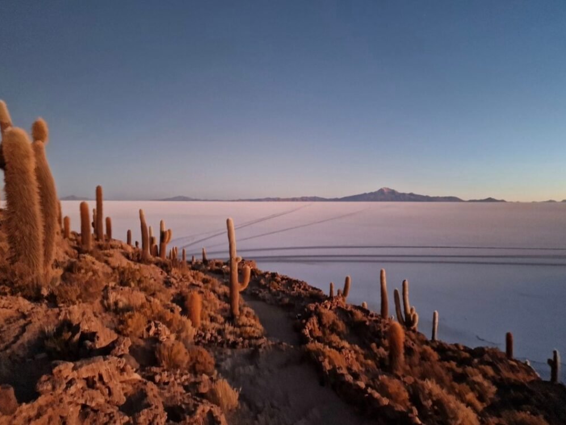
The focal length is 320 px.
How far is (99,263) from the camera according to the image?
10.6m

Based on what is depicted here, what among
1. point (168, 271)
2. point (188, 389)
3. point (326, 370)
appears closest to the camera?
point (188, 389)

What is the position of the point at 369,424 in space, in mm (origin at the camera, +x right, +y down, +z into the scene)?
(1384, 3369, 5090)

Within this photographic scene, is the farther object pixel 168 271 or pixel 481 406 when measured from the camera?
pixel 168 271

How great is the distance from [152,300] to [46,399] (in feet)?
15.8

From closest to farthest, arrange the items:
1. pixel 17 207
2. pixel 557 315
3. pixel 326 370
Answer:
pixel 326 370 < pixel 17 207 < pixel 557 315

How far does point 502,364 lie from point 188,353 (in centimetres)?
1120

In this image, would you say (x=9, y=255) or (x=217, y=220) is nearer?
(x=9, y=255)

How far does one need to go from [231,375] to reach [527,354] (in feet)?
50.3

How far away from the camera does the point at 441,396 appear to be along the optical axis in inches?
251

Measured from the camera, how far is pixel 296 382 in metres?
6.21

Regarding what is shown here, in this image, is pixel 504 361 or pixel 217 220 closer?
pixel 504 361

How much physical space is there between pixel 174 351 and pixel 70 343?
153cm

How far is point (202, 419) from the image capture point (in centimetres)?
394

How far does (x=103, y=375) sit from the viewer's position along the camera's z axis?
3.95 metres

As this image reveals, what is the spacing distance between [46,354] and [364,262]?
107 feet

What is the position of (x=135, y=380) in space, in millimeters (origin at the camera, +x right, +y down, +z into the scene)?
(-1987, 2262, 4339)

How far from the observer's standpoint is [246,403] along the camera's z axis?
509 centimetres

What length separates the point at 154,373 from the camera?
4.82m

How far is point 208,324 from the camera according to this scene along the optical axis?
842 cm

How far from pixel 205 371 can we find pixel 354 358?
4.52 metres

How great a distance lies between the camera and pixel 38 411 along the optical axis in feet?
10.5

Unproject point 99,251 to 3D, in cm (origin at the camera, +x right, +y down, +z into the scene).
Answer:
(-700, 151, 1231)
